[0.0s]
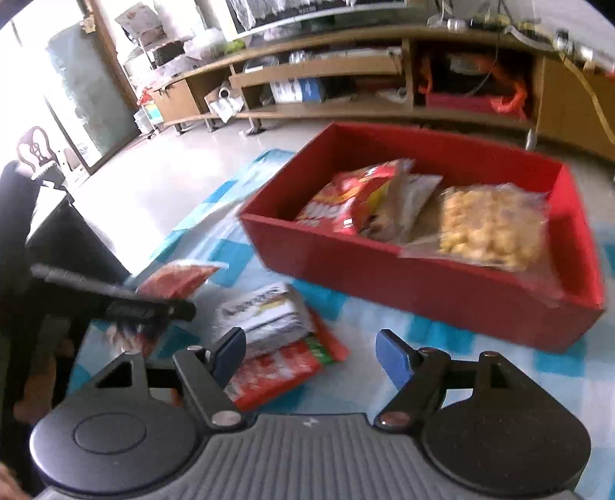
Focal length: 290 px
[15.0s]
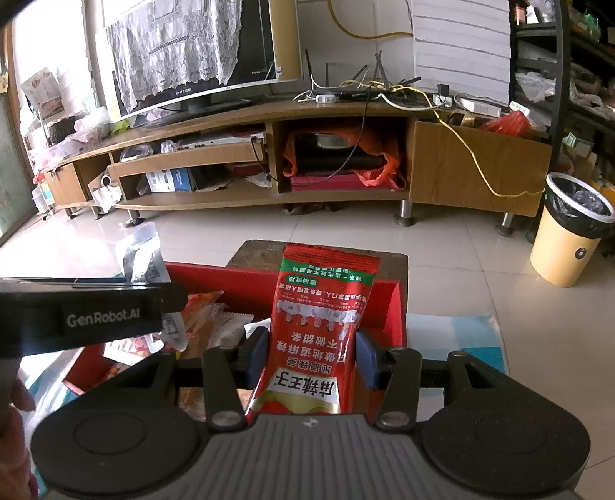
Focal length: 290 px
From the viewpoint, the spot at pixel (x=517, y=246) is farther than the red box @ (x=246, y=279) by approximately 492 millimeters.
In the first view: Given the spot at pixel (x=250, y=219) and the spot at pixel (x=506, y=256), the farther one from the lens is the spot at pixel (x=250, y=219).
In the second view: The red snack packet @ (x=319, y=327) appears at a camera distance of 144 millimeters.
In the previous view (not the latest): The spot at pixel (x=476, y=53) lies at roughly 549 millimeters from the camera.
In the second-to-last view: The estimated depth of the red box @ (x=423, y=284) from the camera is 177 millimeters.
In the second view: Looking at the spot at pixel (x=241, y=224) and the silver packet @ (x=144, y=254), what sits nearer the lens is the silver packet @ (x=144, y=254).
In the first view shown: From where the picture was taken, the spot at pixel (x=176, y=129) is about 1551 millimeters away.
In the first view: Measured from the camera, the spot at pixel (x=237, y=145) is 1161 millimeters away.
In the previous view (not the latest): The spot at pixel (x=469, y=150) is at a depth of 250 millimeters.
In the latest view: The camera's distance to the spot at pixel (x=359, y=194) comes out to 811 millimeters.
